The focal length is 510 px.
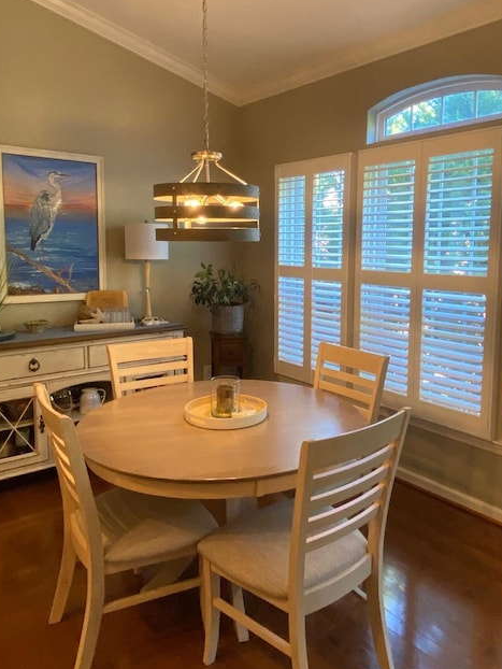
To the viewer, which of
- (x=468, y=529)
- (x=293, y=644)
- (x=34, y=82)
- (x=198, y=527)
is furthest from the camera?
(x=34, y=82)

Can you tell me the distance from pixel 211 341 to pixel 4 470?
5.72ft

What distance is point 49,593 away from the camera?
2345 mm

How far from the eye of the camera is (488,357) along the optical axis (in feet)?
8.67

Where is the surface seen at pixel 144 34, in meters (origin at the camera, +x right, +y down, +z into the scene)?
(-0.77, -2.16, 3.54)

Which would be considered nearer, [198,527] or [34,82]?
[198,527]

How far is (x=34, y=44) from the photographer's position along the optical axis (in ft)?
10.8

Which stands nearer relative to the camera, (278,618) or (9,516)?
(278,618)

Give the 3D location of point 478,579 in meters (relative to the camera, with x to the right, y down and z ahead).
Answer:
(1.04, 1.11, 2.34)

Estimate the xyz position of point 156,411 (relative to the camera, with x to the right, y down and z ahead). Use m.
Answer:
(-0.41, 0.33, 2.25)

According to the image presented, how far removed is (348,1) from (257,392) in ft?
7.32

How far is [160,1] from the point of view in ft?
10.1

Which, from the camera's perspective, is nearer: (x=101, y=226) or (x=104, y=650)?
(x=104, y=650)

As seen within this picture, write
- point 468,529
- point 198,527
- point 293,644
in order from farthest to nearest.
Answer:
point 468,529
point 198,527
point 293,644

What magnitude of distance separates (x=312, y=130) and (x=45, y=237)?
2033 mm

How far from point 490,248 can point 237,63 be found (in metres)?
2.39

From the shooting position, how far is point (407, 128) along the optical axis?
309cm

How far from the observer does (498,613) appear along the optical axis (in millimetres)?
2128

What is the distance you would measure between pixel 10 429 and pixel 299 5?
10.0 feet

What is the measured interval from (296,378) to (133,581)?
198 centimetres

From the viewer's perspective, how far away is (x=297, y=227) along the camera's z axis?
380cm

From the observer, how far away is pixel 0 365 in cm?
304

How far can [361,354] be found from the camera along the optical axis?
2.52 metres
